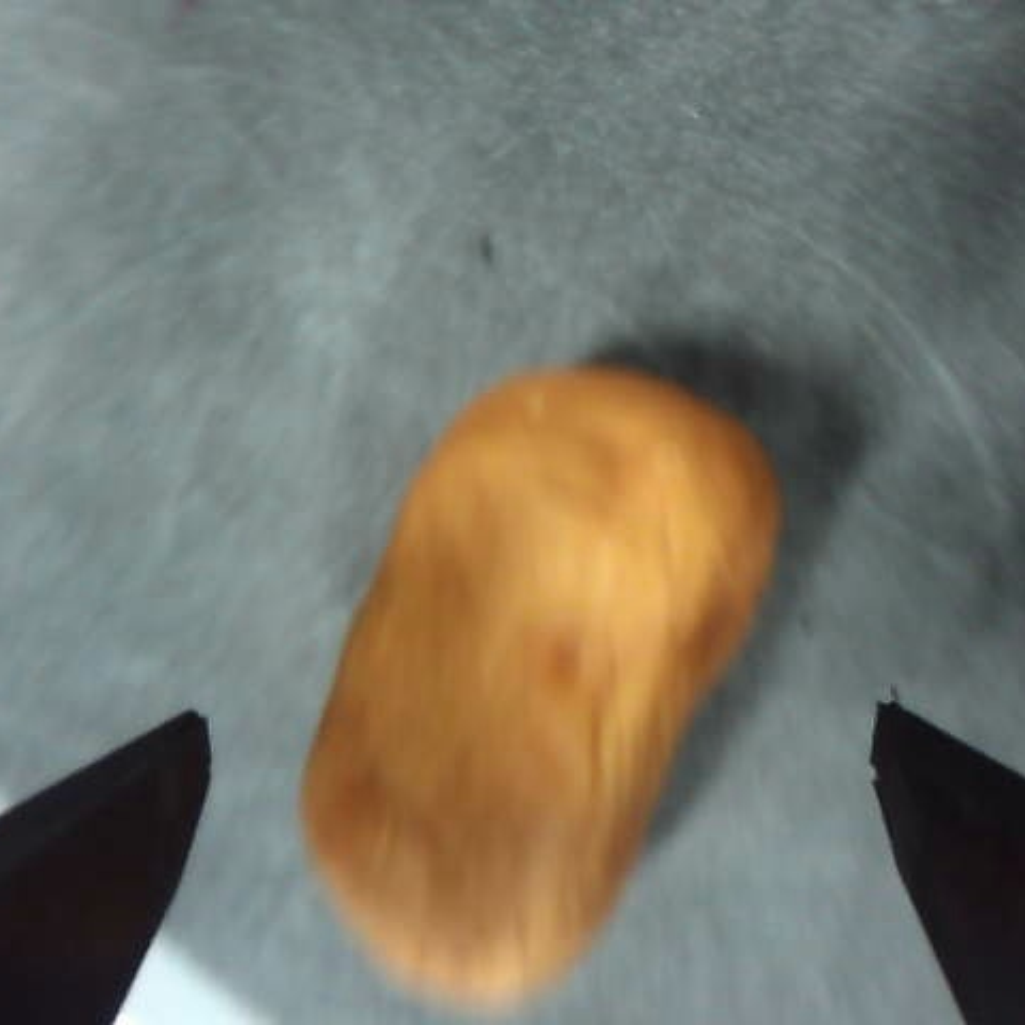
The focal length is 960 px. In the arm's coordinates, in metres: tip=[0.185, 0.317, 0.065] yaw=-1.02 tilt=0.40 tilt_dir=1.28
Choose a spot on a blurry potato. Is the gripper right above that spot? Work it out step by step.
Blurry potato: pixel (545, 671)
Spot straight below the gripper: (548, 740)
Gap right in the image ≈ 0.002 m
Gap up in the image ≈ 0.011 m
Image right, in the arm's axes = (cos(yaw), sin(yaw)) = (cos(-1.02), sin(-1.02)) = (0.523, -0.852)
Image up, in the arm's axes = (-sin(yaw), cos(yaw)) = (0.852, 0.523)
Move = gap right × image right + gap up × image up = 0.002 × (0.523, -0.852) + 0.011 × (0.852, 0.523) = (0.010, 0.004) m
Goal = tip + move = (0.185, 0.317) + (0.010, 0.004) = (0.195, 0.321) m
Distance to move = √(0.010² + 0.004²) = 0.011 m
Lined up (within 0.02 m)? 0.011 < 0.02, so yes
